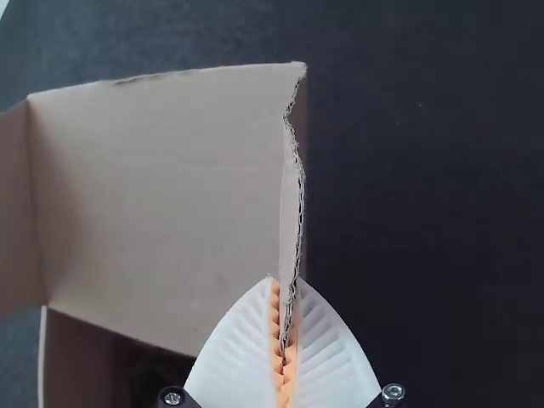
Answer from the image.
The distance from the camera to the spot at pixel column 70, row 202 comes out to 0.218 m.
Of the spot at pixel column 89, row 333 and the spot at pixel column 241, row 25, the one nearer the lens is the spot at pixel column 89, row 333.
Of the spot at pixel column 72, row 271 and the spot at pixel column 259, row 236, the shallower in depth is the spot at pixel column 259, row 236.
